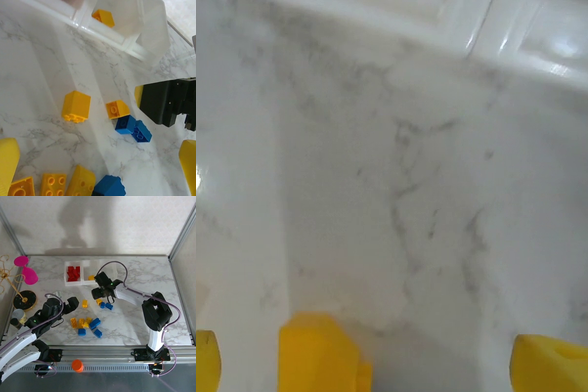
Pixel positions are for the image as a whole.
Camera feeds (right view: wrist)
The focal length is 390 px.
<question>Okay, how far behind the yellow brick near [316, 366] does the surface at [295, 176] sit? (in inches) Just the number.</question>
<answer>1.5</answer>
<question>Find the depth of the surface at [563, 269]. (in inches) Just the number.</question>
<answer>6.8</answer>
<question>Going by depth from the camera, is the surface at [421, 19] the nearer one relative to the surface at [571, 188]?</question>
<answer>yes</answer>
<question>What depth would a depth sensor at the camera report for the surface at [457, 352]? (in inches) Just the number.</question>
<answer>6.7</answer>
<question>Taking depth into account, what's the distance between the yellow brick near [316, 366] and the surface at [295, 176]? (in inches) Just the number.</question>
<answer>3.2</answer>
